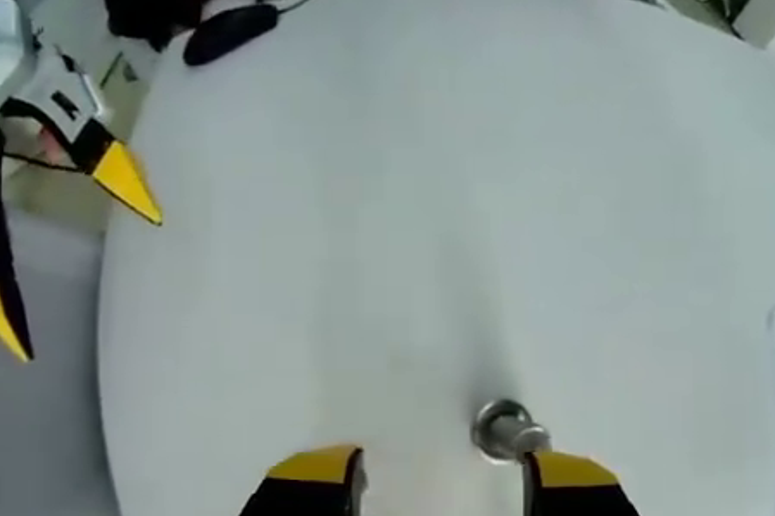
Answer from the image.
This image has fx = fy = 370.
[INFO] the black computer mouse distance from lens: 264 mm
